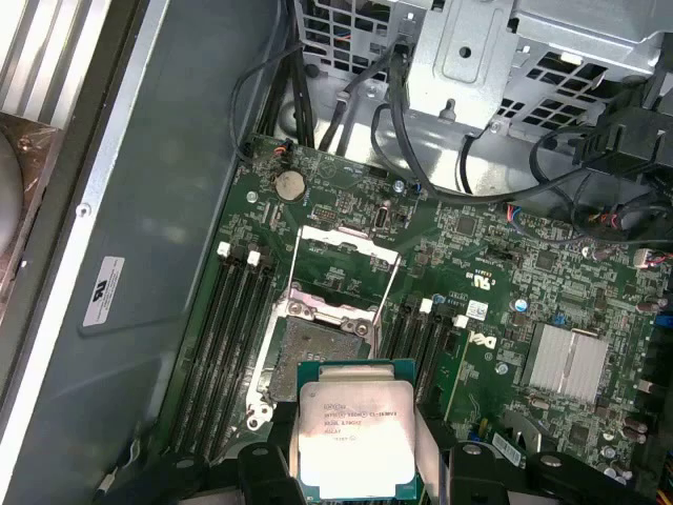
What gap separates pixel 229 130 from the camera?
0.836 ft

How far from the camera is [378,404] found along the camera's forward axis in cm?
15.5

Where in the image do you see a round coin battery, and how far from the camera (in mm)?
(286, 184), 282 mm

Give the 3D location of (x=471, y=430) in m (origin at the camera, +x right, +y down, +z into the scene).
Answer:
(0.092, 0.115, 0.276)

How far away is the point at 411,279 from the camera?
283 millimetres

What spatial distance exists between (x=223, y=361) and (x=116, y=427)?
0.234 feet

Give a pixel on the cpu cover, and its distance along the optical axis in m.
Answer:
[347, 240], 0.233 m

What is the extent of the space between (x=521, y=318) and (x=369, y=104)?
0.184 meters

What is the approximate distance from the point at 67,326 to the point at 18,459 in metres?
0.044

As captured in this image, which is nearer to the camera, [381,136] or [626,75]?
[626,75]

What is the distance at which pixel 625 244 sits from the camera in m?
0.275

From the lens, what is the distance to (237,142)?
10.14 inches

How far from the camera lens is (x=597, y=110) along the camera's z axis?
0.252 m

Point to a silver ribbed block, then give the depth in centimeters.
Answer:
(568,363), 26.6 centimeters

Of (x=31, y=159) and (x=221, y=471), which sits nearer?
(x=221, y=471)

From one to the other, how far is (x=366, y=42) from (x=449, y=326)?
0.186 meters

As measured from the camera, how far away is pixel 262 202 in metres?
0.288

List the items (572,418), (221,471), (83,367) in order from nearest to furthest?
(221,471) < (83,367) < (572,418)

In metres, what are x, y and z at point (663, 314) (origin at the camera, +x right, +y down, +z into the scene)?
(0.221, 0.038, 0.277)

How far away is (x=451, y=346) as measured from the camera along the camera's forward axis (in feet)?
0.876
